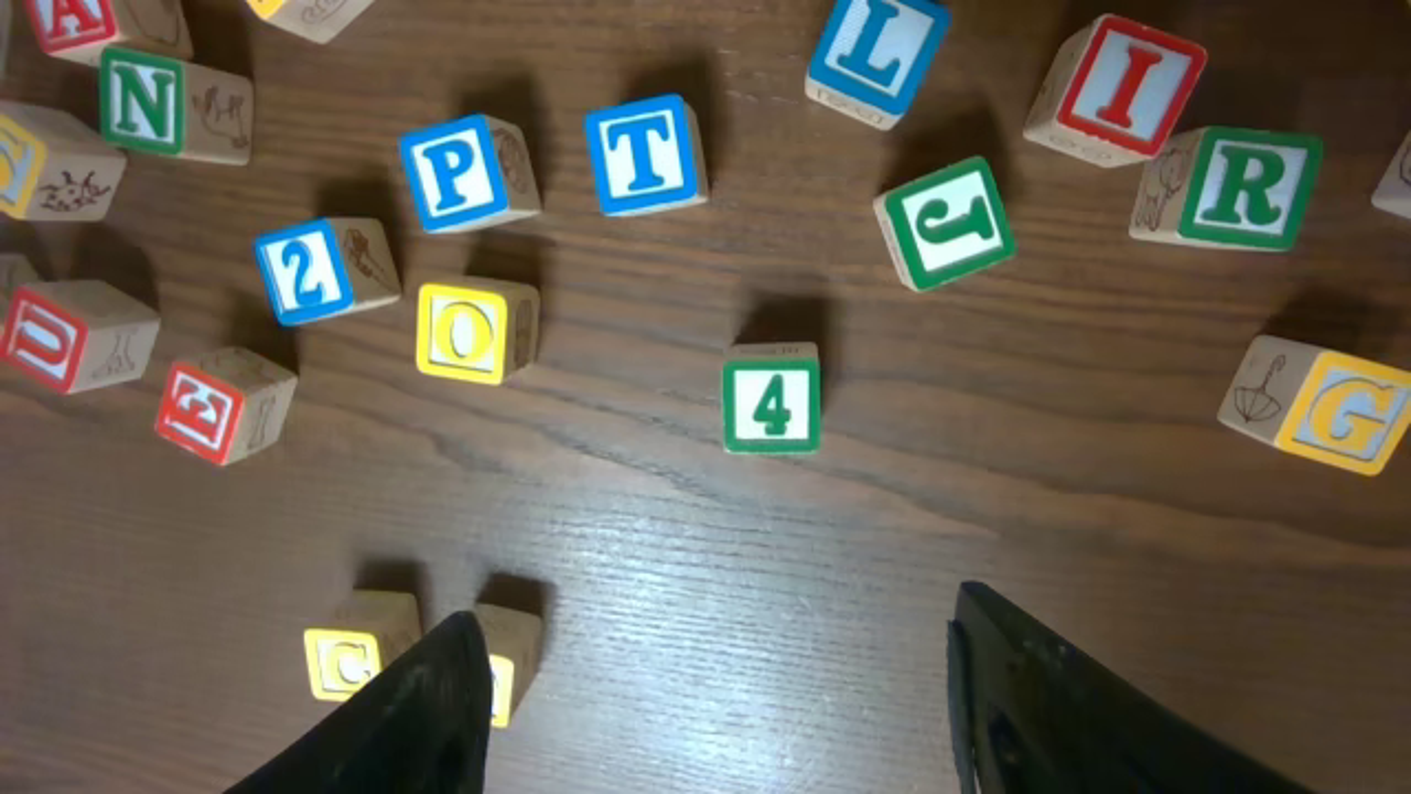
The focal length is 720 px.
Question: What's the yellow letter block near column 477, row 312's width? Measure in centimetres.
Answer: Approximately 3.9 centimetres

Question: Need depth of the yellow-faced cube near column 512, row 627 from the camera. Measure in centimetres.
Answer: Approximately 27.4 centimetres

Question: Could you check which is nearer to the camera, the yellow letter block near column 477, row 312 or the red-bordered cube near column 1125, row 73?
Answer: The red-bordered cube

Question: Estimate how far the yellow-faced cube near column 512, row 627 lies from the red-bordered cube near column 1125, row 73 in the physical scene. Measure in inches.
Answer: Approximately 10.6 inches

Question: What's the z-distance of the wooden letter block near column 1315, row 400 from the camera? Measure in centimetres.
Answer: Approximately 19.8 centimetres

